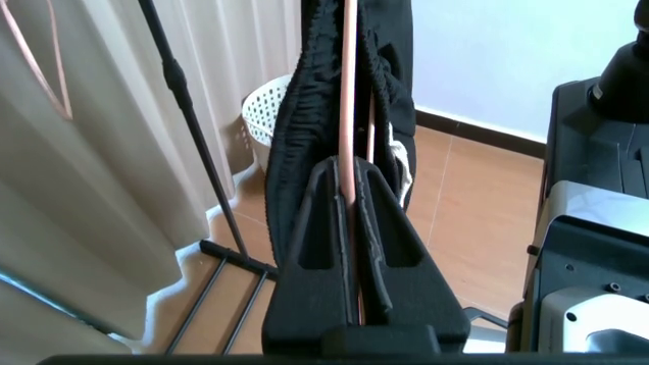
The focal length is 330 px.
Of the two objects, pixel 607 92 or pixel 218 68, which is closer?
pixel 607 92

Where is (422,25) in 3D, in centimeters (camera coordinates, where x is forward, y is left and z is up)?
(134.4, -40.0, 63.7)

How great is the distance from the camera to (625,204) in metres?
0.34

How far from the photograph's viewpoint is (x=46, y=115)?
1.988 ft

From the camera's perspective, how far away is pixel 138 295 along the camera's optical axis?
103.7cm

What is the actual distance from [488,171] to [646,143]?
1.15 meters

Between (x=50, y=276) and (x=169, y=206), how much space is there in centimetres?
38.5

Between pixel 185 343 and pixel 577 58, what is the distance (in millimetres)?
1673

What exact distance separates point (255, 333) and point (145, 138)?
2.255 feet

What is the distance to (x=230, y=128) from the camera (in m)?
1.24

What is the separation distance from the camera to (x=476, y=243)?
1.26 m

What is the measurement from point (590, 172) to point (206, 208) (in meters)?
1.21

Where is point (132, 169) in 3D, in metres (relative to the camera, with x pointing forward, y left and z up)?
(0.860, 0.505, 0.034)

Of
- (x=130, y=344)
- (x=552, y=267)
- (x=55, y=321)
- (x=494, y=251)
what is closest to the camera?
(x=552, y=267)

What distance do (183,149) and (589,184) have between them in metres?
1.02

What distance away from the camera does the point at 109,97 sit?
2.265ft

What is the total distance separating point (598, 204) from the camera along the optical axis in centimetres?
34.7

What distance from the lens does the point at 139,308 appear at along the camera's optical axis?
1.03m

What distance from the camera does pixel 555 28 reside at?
3.797 ft

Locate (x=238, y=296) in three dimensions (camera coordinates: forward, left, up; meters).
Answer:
(1.143, 0.299, -0.395)

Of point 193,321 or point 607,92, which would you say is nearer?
point 607,92

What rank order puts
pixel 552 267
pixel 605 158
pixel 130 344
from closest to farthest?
1. pixel 552 267
2. pixel 605 158
3. pixel 130 344

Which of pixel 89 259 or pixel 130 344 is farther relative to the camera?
pixel 130 344
